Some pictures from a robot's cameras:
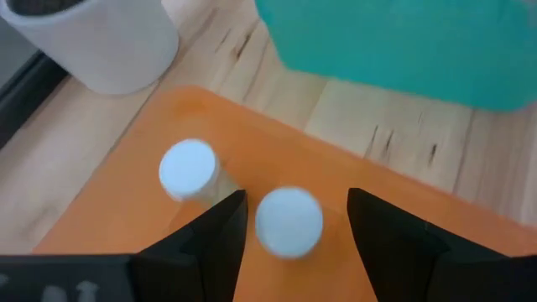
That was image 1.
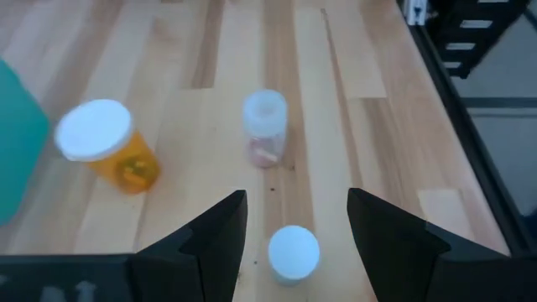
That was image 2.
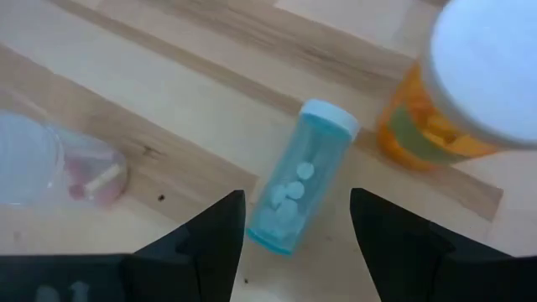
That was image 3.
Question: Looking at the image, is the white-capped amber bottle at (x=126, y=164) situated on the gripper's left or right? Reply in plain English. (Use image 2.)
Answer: Left for the white-capped amber bottle at (x=126, y=164).

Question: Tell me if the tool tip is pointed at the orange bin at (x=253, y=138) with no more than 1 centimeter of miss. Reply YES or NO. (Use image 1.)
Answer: NO.

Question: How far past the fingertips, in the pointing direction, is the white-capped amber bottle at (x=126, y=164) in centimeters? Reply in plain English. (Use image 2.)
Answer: 7.4 centimeters or so.

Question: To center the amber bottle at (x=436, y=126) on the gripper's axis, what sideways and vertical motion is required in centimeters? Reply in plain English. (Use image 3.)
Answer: The move is 3.7 centimeters to the right and 3.7 centimeters up.

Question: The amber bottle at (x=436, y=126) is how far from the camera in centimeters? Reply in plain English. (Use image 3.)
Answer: I'd say 7.6 centimeters.

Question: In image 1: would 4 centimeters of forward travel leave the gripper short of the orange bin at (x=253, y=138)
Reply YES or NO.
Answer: YES.

